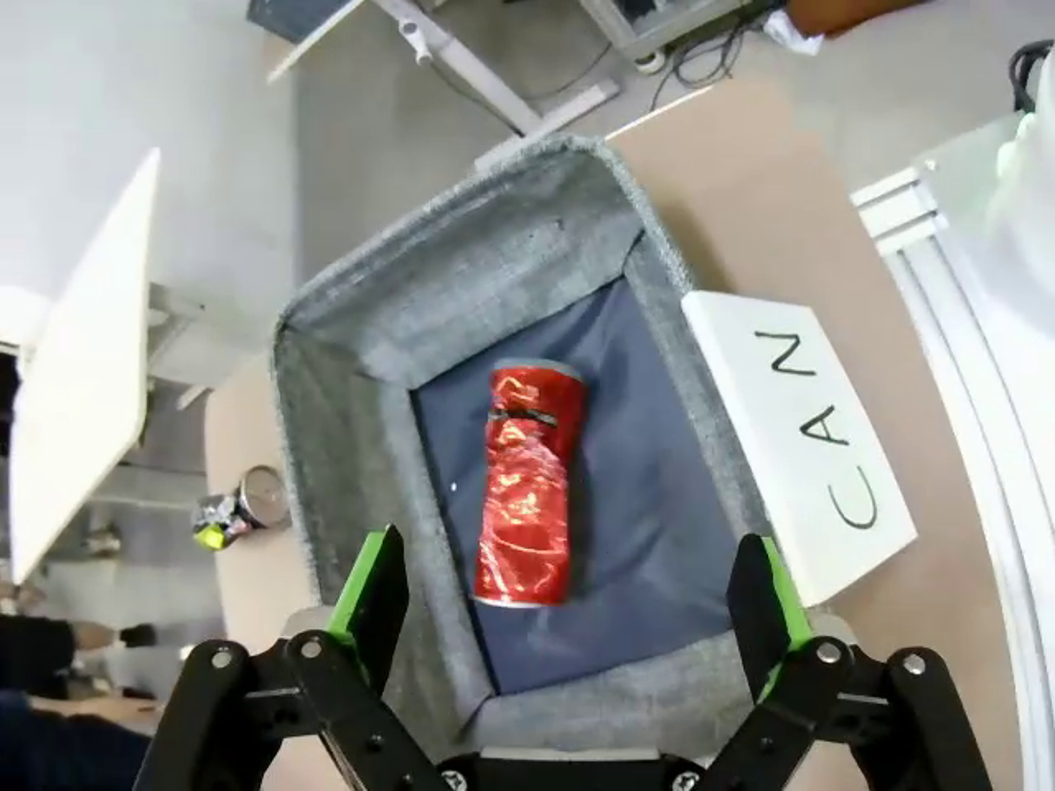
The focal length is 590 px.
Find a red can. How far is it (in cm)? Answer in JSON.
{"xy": [533, 482], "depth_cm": 33.8}
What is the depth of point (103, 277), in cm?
93.4
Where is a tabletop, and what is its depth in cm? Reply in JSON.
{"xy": [759, 182], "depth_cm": 34.0}
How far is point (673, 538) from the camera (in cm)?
31.6
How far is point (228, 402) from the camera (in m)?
0.622
